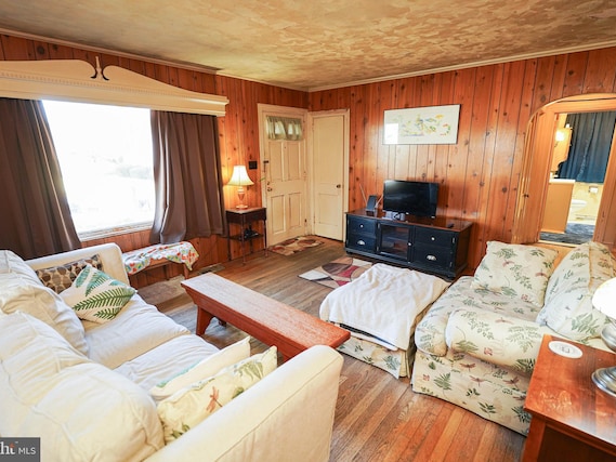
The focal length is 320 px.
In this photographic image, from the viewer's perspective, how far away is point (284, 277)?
12.7 feet

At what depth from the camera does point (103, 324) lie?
78.6 inches

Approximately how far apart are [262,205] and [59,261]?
2.87 m

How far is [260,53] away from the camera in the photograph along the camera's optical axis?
125 inches

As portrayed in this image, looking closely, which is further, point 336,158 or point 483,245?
point 336,158

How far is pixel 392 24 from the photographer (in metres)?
2.48

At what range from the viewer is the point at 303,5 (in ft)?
7.08

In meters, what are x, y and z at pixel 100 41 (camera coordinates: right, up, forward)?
(-1.82, 1.66, 2.83)

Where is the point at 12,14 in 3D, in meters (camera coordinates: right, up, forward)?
(-2.07, 1.52, 2.27)

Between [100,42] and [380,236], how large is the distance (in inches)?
141

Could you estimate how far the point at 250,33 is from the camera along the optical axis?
2.63 metres

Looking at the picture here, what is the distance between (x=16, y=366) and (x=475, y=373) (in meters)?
2.00

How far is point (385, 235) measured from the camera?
4.21m

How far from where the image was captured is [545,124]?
4378mm

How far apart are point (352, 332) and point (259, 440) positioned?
1.48 m

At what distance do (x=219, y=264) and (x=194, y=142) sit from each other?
161 cm

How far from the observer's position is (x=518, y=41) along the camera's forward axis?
9.43ft

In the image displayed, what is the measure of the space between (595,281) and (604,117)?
6.62 m

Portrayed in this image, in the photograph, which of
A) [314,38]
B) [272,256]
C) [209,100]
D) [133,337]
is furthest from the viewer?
[272,256]

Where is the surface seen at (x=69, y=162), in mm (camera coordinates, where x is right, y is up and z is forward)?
(-2272, 652, 3091)

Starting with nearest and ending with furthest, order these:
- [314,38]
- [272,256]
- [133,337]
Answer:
[133,337] → [314,38] → [272,256]

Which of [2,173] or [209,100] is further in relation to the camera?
[209,100]
